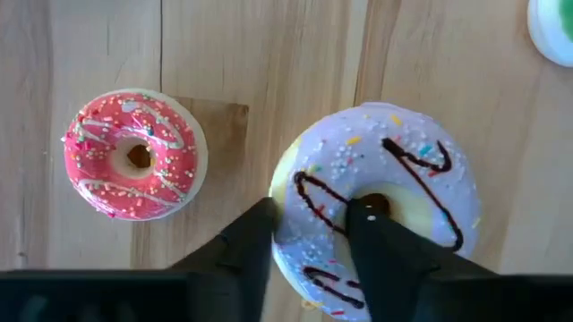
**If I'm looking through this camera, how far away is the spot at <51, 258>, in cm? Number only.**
12.1

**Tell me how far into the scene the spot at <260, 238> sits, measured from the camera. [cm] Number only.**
7.5

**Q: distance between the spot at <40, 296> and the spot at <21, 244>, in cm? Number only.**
11.8

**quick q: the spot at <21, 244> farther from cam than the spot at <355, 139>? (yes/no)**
yes

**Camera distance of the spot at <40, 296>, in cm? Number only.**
3.4

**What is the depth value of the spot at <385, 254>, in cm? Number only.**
7.4

